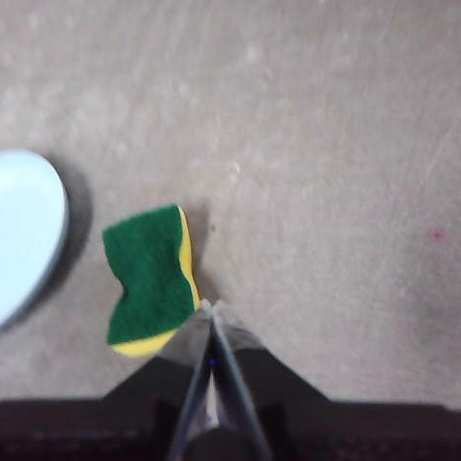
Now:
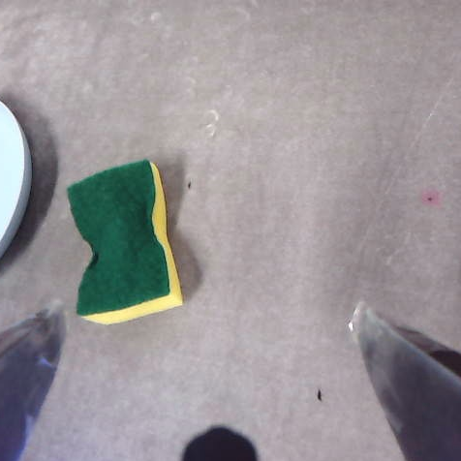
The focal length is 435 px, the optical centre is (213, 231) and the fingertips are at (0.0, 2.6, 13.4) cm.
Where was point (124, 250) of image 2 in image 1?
[154, 284]
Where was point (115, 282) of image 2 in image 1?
[144, 313]
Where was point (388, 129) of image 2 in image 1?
[395, 175]
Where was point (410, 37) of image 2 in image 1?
[409, 98]
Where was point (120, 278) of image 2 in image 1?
[149, 310]
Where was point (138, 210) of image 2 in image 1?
[166, 249]
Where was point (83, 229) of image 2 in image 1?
[115, 267]
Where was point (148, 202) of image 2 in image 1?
[176, 242]
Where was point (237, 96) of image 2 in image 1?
[256, 151]
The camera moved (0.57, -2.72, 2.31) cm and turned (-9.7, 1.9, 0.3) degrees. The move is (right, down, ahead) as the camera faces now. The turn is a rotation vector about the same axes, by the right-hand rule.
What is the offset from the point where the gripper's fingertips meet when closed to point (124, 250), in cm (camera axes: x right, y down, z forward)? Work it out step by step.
Same point in image 1: (154, 284)
Lens distortion: small
Without the rotation = (154, 284) rotated by (9.7, -1.9, -0.3) degrees = (140, 210)
Shift in y = 210 − 250 = -40 px
Pixels from centre = 210 − 231 = -21 px
Depth = (focal length × move down − pixels from centre × move ahead) / shift = (435 × (-2.72) − (-21) × 2.31) / (-40) = (-1183.2 − (-48.51)) / (-40) = -1134.69 / (-40) = 28.4 cm
Right of the camera = (x − centre x) × depth / focal length = (124 − 213) × 28.4 / 435 = -5.8 cm
Down from the camera = (y − centre y) × depth / focal length = (250 − 231) × 28.4 / 435 = 1.2 cm
Offset = (right, down, depth) − fingertips = (-5.8, 1.2, 28.4) − (0.0, 2.6, 13.4) = (-5.8, -1.4, 15.0) cm
Would closing now pinch that exact spot? no
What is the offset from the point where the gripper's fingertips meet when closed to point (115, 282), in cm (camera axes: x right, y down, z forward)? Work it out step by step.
Same point in image 1: (144, 313)
Lens distortion: small
Without the rotation = (144, 313) rotated by (9.7, -1.9, -0.3) degrees = (131, 239)
Shift in y = 239 − 282 = -43 px
Pixels from centre = 239 − 231 = 8 px
Depth = (focal length × move down − pixels from centre × move ahead) / shift = (435 × (-2.72) − 8 × 2.31) / (-43) = (-1183.2 − 18.48) / (-43) = -1201.68 / (-43) = 27.9 cm
Right of the camera = (x − centre x) × depth / focal length = (115 − 213) × 27.9 / 435 = -6.3 cm
Down from the camera = (y − centre y) × depth / focal length = (282 − 231) × 27.9 / 435 = 3.3 cm
Offset = (right, down, depth) − fingertips = (-6.3, 3.3, 27.9) − (0.0, 2.6, 13.4) = (-6.3, 0.7, 14.5) cm
Would closing now pinch that exact spot? no
